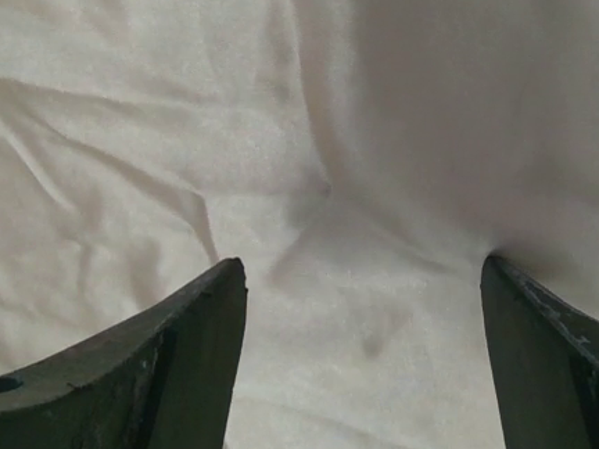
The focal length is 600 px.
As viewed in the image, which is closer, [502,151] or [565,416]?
[565,416]

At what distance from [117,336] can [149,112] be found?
0.274 feet

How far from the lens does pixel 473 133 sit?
0.13m

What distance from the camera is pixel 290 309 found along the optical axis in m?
0.18

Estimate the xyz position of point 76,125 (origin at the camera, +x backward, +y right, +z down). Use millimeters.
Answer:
(-180, -63, -29)

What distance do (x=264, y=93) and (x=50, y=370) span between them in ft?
0.29

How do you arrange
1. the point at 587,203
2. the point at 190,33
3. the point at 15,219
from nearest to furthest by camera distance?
the point at 587,203
the point at 190,33
the point at 15,219

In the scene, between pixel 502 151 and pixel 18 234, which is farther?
pixel 18 234

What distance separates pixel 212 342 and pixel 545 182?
0.08 metres

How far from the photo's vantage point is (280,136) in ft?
0.51

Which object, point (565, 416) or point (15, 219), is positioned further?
point (15, 219)

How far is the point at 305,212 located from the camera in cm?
16.2

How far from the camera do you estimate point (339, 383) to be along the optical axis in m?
0.18

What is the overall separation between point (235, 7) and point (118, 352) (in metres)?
0.09

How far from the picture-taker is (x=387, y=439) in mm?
184

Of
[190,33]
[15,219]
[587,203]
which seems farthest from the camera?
[15,219]

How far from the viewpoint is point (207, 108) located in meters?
0.16

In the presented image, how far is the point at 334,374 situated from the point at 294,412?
0.075 feet

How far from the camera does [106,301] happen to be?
20.9 centimetres

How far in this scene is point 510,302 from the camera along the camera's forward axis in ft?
0.39

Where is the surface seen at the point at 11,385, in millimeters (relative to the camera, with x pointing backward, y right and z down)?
(-80, -35, 20)

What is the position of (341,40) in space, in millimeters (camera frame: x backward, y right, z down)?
(-138, 10, -43)

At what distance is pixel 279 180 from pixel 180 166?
1.19 inches
